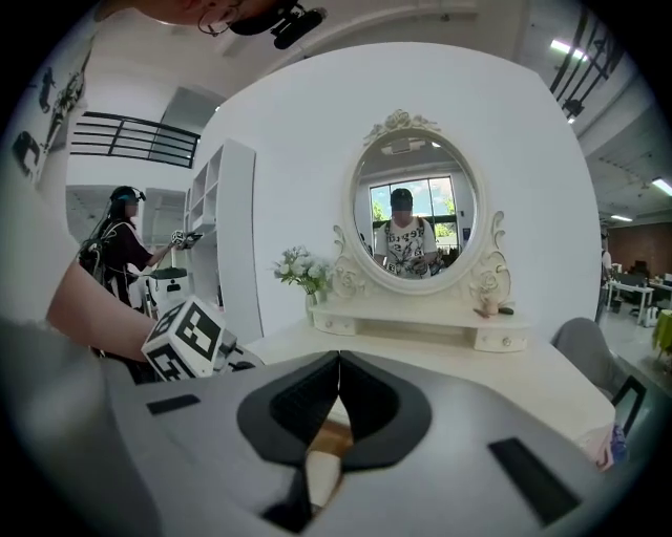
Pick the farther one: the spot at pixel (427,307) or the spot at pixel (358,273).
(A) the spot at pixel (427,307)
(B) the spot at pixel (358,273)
B
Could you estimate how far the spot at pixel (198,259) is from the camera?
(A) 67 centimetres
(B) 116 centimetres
B
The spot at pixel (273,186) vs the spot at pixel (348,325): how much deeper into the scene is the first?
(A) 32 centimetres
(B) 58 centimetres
A
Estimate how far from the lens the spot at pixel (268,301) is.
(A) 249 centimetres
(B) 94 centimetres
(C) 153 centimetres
B
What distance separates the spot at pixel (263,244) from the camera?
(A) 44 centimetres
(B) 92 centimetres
B
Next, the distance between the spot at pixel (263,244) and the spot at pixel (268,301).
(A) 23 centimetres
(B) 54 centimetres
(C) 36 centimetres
C
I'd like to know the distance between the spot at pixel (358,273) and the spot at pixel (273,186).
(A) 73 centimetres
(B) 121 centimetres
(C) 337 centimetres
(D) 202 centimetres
A
